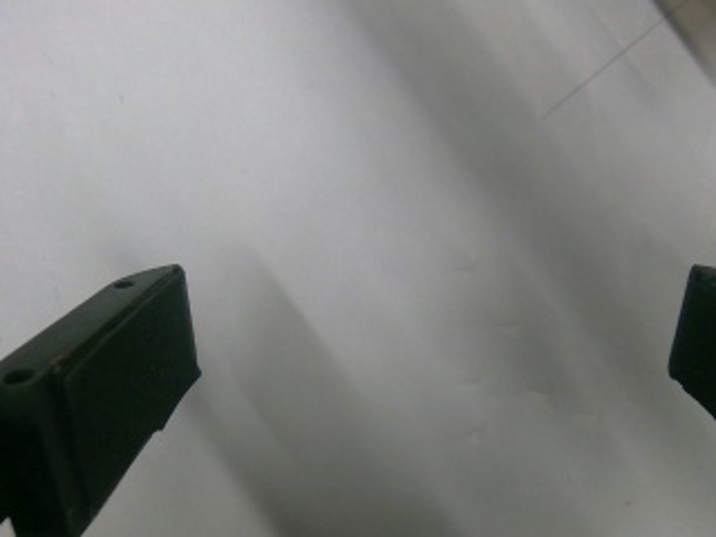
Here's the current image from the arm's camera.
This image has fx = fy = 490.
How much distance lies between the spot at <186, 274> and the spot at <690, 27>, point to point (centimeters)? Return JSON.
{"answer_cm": 14}
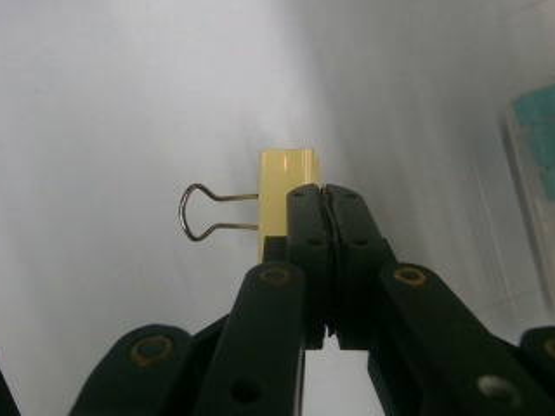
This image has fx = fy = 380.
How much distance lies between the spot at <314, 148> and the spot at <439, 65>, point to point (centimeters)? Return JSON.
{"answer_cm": 6}
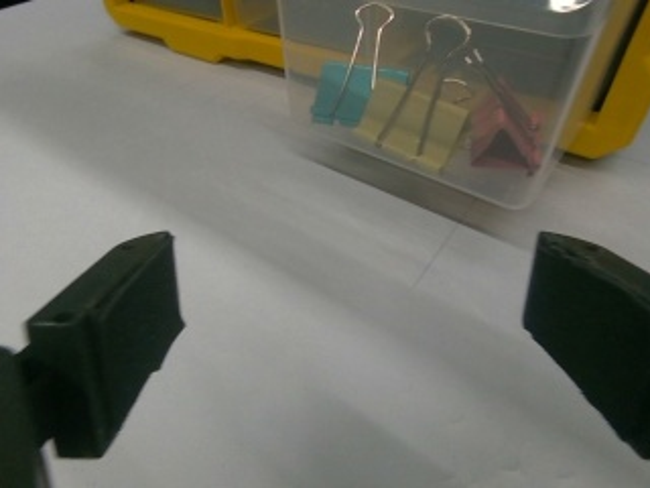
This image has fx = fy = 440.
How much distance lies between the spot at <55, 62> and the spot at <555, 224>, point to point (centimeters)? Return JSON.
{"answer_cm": 37}
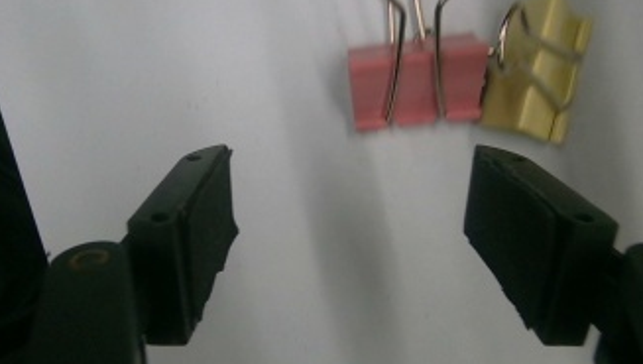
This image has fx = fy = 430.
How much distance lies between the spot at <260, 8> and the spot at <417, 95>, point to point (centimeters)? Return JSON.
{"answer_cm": 6}
